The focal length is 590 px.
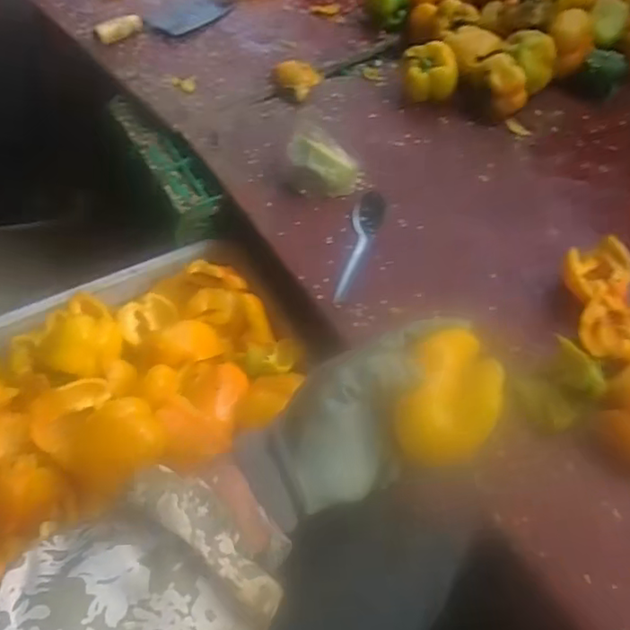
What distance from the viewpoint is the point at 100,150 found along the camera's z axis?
1.21 metres

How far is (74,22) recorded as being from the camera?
1.06 meters

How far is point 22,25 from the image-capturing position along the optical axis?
3.535 ft

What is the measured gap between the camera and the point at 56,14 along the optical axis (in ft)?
3.49

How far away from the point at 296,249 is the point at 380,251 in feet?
0.34

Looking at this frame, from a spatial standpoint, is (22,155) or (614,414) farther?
(22,155)

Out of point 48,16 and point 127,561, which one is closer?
point 127,561

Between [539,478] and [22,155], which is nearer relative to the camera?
[539,478]

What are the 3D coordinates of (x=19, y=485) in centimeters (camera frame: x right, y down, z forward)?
(-28.4, 16.4, 56.4)

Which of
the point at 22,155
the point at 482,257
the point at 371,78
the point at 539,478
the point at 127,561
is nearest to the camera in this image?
the point at 127,561

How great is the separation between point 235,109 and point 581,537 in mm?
725

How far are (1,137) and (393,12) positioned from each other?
79.8 centimetres

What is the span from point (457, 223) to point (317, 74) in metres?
0.40

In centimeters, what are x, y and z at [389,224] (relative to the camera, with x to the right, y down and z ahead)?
(9.4, -11.4, 73.9)

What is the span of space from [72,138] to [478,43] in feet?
2.65

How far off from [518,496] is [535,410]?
3.26 inches

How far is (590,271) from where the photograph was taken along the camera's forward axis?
65.9 centimetres

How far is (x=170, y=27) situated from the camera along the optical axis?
102.3 centimetres

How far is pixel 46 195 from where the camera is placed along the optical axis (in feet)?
4.07

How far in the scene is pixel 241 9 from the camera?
1.09m

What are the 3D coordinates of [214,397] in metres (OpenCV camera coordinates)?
(-0.111, 0.091, 0.649)

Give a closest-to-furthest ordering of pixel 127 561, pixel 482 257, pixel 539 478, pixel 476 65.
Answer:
pixel 127 561 → pixel 539 478 → pixel 482 257 → pixel 476 65

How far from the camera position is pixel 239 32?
1.04m
